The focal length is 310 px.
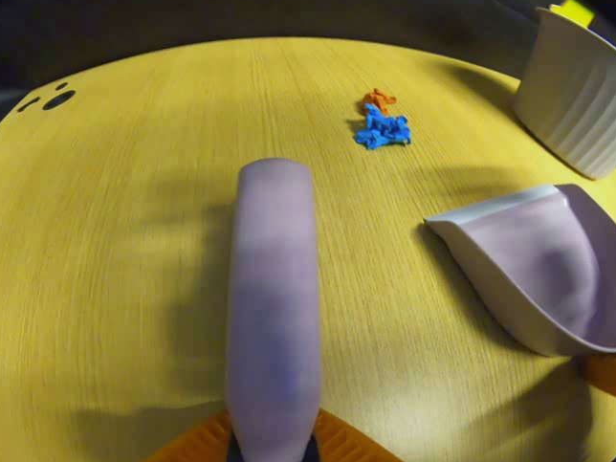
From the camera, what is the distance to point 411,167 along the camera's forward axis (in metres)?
0.244

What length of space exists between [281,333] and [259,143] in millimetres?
189

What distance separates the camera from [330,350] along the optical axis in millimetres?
154

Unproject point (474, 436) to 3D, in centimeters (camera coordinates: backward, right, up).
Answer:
(-12.8, 11.2, -13.5)

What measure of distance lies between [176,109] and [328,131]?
0.151 metres

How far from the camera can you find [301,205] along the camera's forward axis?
137 millimetres

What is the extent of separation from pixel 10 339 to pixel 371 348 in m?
0.253

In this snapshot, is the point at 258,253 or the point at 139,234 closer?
the point at 258,253

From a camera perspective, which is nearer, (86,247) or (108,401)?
(108,401)

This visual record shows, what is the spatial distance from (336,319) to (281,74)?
31.3cm

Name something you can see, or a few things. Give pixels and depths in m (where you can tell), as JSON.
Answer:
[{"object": "yellow wood-grain table", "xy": [60, 291]}, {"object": "small pale lilac plastic broom", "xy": [274, 309], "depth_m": 0.105}, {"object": "dustpan", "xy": [552, 267]}]

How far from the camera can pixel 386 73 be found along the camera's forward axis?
35.8 cm

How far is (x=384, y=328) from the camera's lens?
6.47 inches

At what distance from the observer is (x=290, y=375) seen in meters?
0.091

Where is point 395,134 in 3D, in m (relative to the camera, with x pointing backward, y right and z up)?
(-0.251, 0.078, 0.098)

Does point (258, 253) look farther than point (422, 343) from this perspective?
No

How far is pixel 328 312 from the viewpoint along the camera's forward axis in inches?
6.57

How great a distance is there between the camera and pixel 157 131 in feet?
0.800
